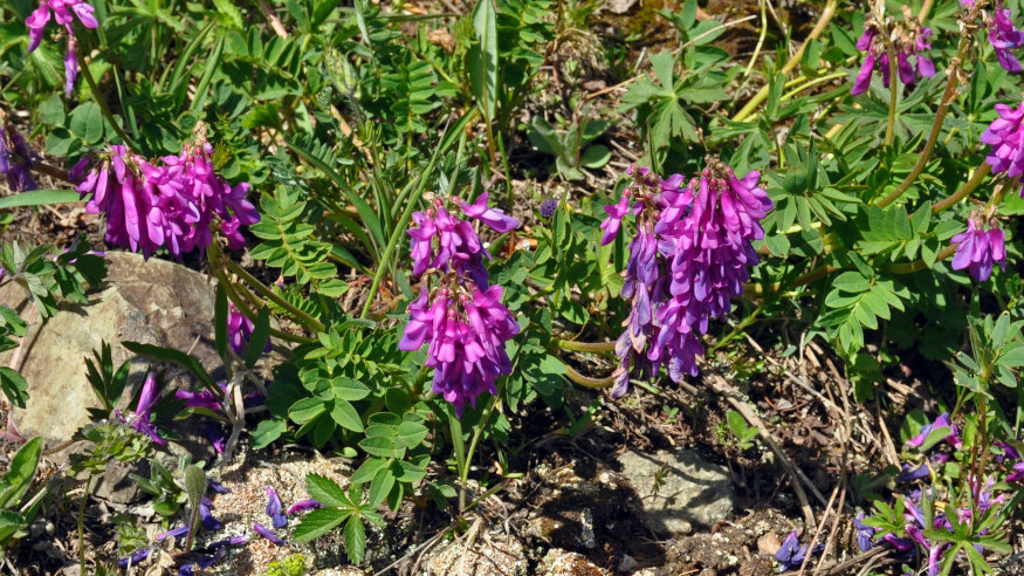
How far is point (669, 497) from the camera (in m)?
3.60
